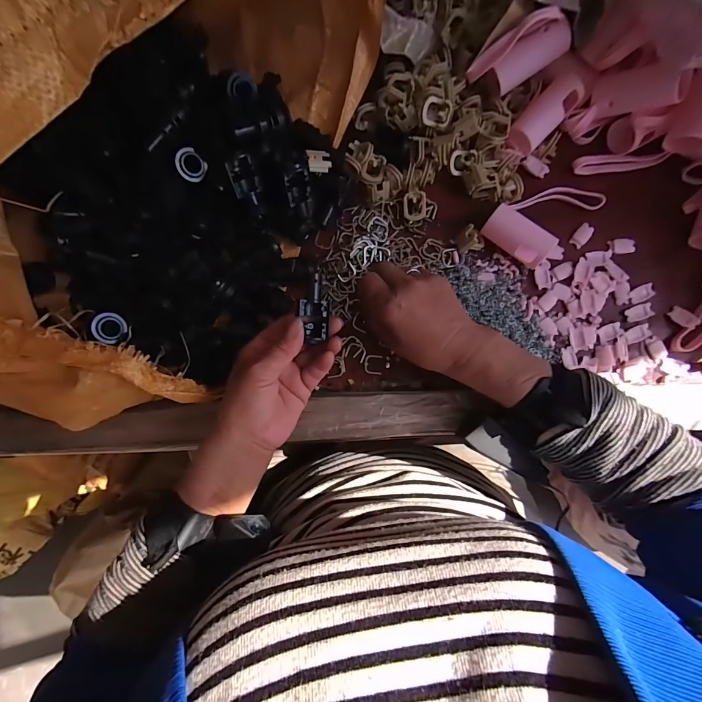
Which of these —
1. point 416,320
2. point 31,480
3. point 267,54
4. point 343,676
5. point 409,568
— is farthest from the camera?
point 31,480

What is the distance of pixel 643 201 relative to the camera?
1.206ft

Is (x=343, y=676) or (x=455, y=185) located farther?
(x=455, y=185)

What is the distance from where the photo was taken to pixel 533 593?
0.153 metres

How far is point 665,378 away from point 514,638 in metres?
0.325

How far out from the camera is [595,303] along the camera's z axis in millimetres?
350

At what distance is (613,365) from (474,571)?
0.910 feet

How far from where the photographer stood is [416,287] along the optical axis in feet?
0.939

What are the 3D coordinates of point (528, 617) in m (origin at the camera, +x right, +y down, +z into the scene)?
(0.073, 0.110, 0.144)

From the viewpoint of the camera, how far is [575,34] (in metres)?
0.322

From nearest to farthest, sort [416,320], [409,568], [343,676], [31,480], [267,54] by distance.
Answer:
[343,676]
[409,568]
[416,320]
[267,54]
[31,480]

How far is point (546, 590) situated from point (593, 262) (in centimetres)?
31.2

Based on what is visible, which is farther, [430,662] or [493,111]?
[493,111]

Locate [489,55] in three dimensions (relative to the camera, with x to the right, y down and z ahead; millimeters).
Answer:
(122, -259, 333)

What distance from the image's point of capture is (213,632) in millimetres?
158

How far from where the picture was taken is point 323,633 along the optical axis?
0.480 ft

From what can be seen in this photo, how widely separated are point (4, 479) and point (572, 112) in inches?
47.34

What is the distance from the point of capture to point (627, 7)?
303 mm

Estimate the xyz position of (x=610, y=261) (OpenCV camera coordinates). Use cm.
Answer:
(24.9, -8.5, 35.7)

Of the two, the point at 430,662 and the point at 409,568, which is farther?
the point at 409,568

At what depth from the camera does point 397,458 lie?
34.9 centimetres

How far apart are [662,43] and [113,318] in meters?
0.487

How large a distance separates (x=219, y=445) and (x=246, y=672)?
142 mm
